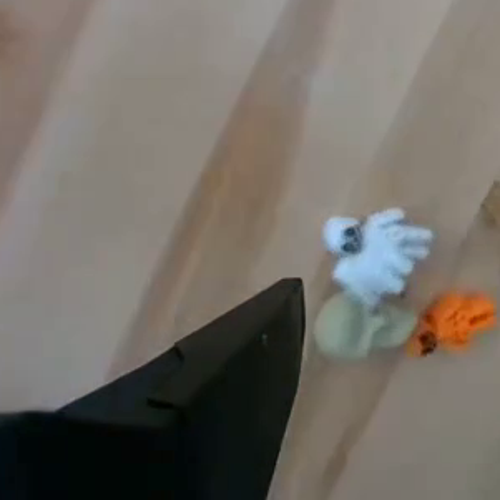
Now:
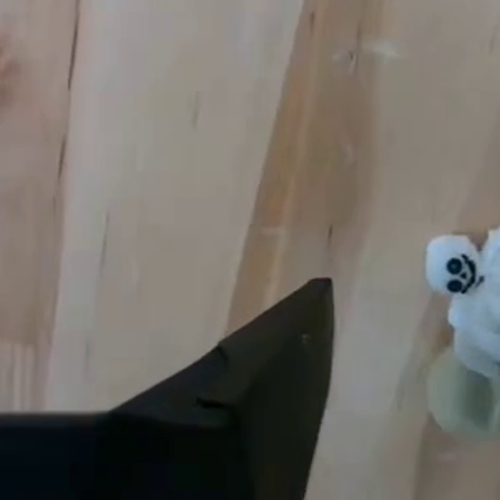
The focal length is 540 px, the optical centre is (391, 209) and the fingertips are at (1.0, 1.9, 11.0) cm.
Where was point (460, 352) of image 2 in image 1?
[345, 296]
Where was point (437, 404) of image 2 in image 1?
[323, 335]
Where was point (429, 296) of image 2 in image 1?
[321, 259]
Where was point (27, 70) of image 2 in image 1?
[24, 40]
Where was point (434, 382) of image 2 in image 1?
[321, 321]
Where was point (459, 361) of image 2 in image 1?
[343, 302]
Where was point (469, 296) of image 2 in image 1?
[355, 256]
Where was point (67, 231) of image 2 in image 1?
[18, 184]
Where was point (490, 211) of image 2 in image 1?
[369, 203]
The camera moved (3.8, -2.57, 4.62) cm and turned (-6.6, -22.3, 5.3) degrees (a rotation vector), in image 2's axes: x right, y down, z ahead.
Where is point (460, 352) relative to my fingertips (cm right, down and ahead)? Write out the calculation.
Same point in image 1: (345, 296)
Lens distortion: small
With the camera's turn undone = (345, 296) rotated by (6.6, 22.3, -5.3) degrees = (566, 229)
Shift in y = 229 - 352 = -123 px
Pixels from centre = 229 - 209 = 20 px
Depth = (focal length · move down - pixels from centre · move ahead) / shift = (540 · (-2.57) - 20 · 4.62) / (-123) = (-1387.8 - 92.4) / (-123) = -1480.2 / (-123) = 12.0 cm
Right of the camera = (x - centre x) · depth / focal length = (460 - 391) · 12.0 / 540 = 1.5 cm
Down from the camera = (y - centre y) · depth / focal length = (352 - 209) · 12.0 / 540 = 3.2 cm
From the fingertips = (right, down, depth) - fingertips = (1.5, 3.2, 12.0) - (1.0, 1.9, 11.0) = (0.5, 1.3, 1.0) cm
Would the fingertips close on that exact spot? maybe
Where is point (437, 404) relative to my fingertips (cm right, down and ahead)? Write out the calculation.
Same point in image 1: (323, 335)
Lens distortion: small
With the camera's turn undone = (323, 335) rotated by (6.6, 22.3, -5.3) degrees = (545, 269)
Shift in y = 269 - 404 = -135 px
Pixels from centre = 269 - 209 = 60 px
Depth = (focal length · move down - pixels from centre · move ahead) / shift = (540 · (-2.57) - 60 · 4.62) / (-135) = (-1387.8 - 277.2) / (-135) = -1665 / (-135) = 12.3 cm
Right of the camera = (x - centre x) · depth / focal length = (437 - 391) · 12.3 / 540 = 1.0 cm
Down from the camera = (y - centre y) · depth / focal length = (404 - 209) · 12.3 / 540 = 4.4 cm
From the fingertips = (right, down, depth) - fingertips = (1.0, 4.4, 12.3) - (1.0, 1.9, 11.0) = (0.0, 2.5, 1.3) cm
Would the fingertips close on that exact spot? no
